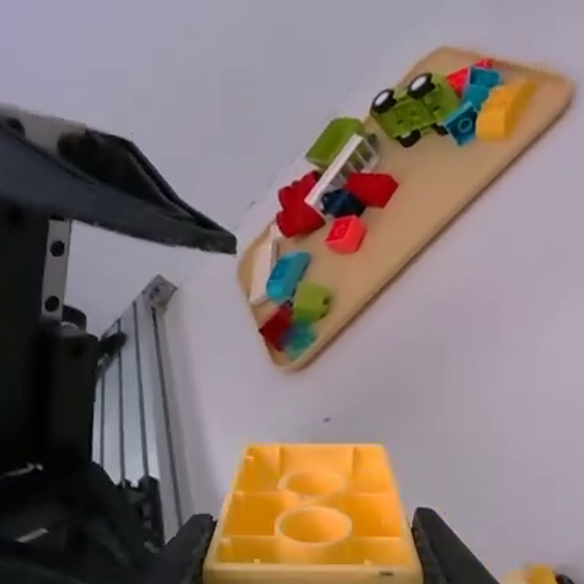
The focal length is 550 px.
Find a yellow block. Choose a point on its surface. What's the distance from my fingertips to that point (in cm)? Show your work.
Where the fingertips would meet: pixel (315, 542), depth ≈ 9.5 cm
Yellow block: pixel (315, 572), depth ≈ 7.6 cm
Ahead = object depth − fingertip depth = 7.6 − 9.5 = -1.9 cm
Right of the fingertips ≈ 0.0 cm
Down from the fingertips ≈ -0.3 cm
Straight-line distance = √(ahead² + right² + down²) = √((-1.9)² + 0.0² + (-0.3)²) = 1.9 cm
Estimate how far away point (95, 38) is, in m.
0.67
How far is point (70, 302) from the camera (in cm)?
85.1
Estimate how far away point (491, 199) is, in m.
0.48
